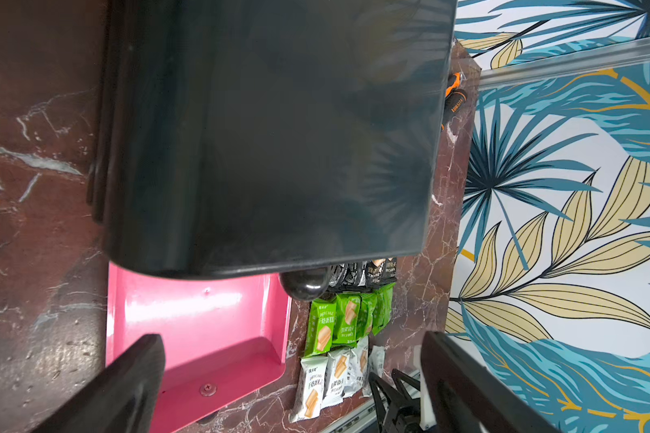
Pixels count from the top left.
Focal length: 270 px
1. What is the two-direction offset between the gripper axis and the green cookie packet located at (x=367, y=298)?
Right 12.3 centimetres; down 25.6 centimetres.
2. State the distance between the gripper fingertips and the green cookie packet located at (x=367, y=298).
Approximately 38.3 centimetres.
